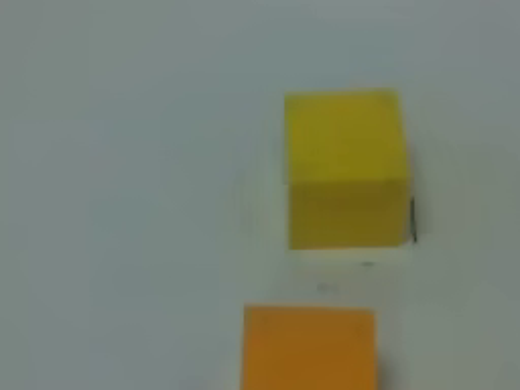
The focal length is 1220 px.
distance from camera to the yellow cube at (348, 157) in cm? 41.1cm
Would the yellow cube at (348, 157) make it through a 2cm-wide passage? Write 1 for yes and 0 for no. 0
